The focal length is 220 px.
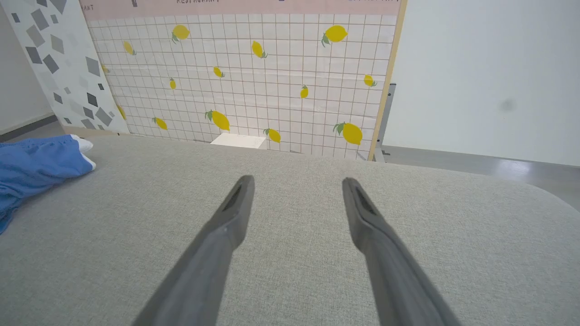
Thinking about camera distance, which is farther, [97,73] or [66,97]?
[66,97]

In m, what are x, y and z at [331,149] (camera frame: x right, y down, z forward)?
(0.180, -0.053, 0.960)

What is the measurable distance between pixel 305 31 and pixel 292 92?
0.216 m

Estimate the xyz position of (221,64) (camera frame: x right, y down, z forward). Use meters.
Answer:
(-0.270, -0.387, 0.887)

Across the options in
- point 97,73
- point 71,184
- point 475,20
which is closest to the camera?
point 71,184

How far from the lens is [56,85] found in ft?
3.811

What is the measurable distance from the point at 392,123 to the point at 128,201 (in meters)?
1.021

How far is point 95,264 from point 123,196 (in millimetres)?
116

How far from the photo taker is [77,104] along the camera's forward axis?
1.200 m

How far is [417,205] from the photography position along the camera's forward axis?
31.7 cm

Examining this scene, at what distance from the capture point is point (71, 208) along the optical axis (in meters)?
0.311

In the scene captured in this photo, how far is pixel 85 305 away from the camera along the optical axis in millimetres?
206

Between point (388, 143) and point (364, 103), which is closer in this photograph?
point (364, 103)

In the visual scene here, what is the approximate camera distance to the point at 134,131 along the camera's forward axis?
1200 mm

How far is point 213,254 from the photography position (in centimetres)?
6.8

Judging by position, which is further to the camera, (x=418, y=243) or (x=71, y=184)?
(x=71, y=184)

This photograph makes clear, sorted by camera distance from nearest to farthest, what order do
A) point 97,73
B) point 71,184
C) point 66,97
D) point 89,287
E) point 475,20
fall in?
point 89,287, point 71,184, point 475,20, point 97,73, point 66,97

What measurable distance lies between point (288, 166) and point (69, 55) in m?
1.343

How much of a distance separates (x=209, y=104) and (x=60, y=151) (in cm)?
68.7

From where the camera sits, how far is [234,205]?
3.40 inches

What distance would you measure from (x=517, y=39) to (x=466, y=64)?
0.174m

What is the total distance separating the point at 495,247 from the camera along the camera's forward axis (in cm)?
25.7

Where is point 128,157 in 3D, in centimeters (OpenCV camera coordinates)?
(-31.8, -0.9, 43.7)
